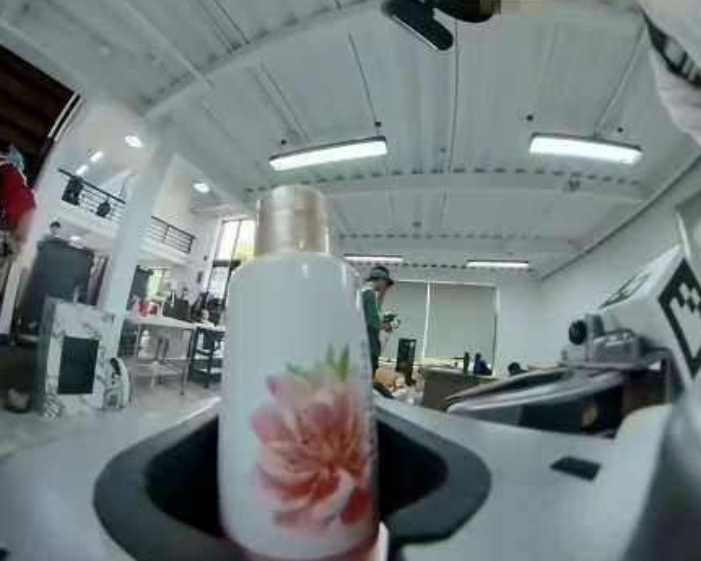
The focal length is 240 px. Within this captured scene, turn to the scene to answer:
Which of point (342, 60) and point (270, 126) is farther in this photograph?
point (270, 126)

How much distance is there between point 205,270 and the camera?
5.65 metres

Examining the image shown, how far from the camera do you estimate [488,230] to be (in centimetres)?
429.9

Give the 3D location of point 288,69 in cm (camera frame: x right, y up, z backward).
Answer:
(-42.7, 178.5, -163.5)

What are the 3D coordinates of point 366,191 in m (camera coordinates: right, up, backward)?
(0.234, 1.153, -3.120)

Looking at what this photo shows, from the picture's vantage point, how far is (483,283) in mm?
5501

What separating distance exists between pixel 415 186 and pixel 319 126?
4.469ft

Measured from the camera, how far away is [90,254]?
5.093ft

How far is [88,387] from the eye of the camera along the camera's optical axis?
3.565ft

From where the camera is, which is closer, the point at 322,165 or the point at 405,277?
the point at 322,165

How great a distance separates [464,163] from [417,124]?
840mm

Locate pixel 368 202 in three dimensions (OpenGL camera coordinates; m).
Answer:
(0.305, 1.226, -3.833)

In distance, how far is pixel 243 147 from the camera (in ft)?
8.53

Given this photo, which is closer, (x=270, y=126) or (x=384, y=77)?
(x=384, y=77)

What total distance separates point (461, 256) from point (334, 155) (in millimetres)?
3766

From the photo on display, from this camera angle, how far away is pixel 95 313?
1179 millimetres

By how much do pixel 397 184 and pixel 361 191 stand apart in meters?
0.46

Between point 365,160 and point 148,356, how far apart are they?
3.55 m

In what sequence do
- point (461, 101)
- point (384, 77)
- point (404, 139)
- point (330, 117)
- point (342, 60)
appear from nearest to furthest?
point (342, 60) < point (384, 77) < point (461, 101) < point (330, 117) < point (404, 139)

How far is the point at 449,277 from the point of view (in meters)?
5.68

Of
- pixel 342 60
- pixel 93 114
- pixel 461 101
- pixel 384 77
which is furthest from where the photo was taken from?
pixel 93 114

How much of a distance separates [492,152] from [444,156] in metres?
0.53

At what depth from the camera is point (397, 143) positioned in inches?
99.71
